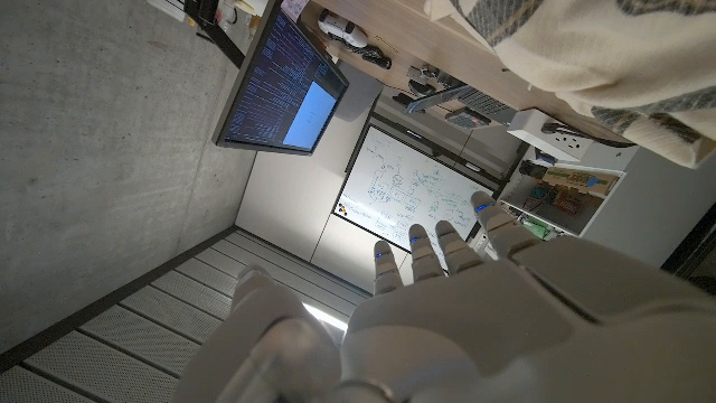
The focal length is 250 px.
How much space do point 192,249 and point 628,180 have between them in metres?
2.802

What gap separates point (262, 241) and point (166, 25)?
1.807m

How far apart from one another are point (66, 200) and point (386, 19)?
1.381m

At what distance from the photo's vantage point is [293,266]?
2403mm

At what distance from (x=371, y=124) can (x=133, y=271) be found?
6.080 ft

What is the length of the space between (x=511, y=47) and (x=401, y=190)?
1891 mm

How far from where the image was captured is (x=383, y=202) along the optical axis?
2.140 m

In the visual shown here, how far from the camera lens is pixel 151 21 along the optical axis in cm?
102.9

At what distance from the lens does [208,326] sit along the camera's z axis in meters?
1.531

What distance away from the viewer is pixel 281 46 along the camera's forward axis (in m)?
0.665

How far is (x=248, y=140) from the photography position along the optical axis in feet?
2.531

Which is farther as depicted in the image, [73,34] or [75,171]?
[75,171]

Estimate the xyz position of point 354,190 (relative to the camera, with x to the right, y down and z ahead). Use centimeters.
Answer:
(-4.5, -18.5, 216.5)

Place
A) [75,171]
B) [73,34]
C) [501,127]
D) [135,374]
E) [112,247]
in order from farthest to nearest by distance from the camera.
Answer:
[501,127] → [112,247] → [135,374] → [75,171] → [73,34]

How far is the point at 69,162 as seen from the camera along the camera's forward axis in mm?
962

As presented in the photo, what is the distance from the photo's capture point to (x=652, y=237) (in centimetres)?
120.0

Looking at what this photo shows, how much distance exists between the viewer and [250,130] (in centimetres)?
74.7

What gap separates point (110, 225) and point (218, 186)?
844 mm

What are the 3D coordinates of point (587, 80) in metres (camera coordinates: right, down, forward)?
(0.195, -0.105, 0.211)

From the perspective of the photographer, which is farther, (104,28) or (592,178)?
(592,178)

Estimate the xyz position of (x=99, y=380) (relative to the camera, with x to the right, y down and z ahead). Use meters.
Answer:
(-1.133, 0.665, 1.081)

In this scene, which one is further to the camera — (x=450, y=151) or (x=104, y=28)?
(x=450, y=151)

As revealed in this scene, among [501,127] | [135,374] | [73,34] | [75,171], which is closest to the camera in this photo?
[73,34]
